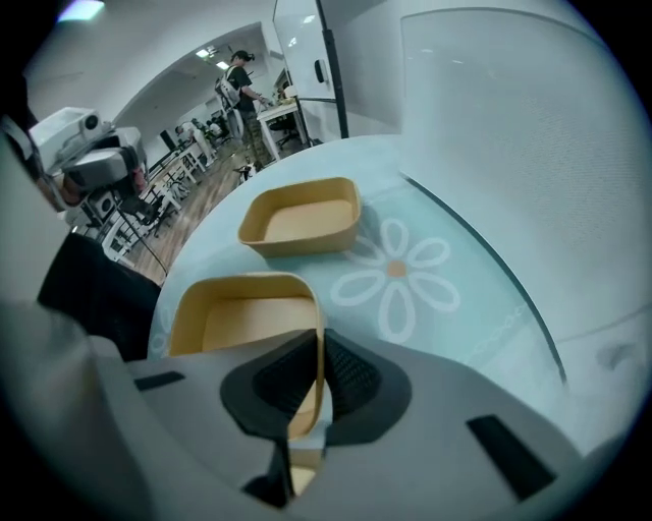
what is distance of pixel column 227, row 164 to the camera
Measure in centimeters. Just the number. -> 281
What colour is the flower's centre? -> Orange-brown
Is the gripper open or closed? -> The gripper looks closed, or nearly so, on the container's rim.
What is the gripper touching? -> The rim of the nearer container
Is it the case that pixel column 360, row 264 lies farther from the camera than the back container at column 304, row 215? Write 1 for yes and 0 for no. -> 0
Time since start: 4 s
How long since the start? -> It has been 4 seconds since the start.
